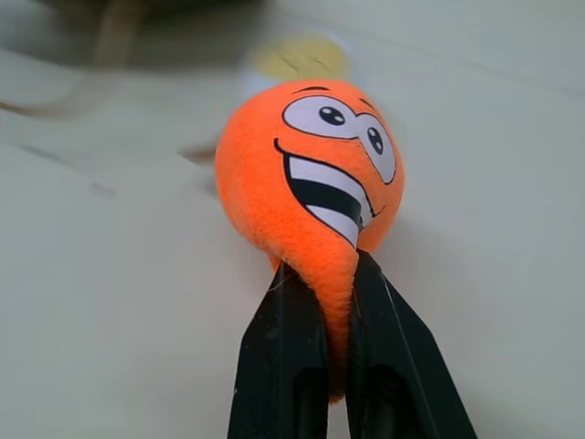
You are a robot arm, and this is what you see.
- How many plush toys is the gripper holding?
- Just one
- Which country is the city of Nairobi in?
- Kenya
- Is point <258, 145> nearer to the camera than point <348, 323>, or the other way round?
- It looks like point <348, 323> is nearer.
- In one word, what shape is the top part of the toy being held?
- Round
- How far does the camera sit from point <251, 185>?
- That's 87 mm.
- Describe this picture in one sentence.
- A black gripper is holding an orange plush toy with a smiling cartoon face above a pale surface, with some blurry objects in the background.
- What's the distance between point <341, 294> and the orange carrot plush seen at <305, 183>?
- I'd say 28 mm.
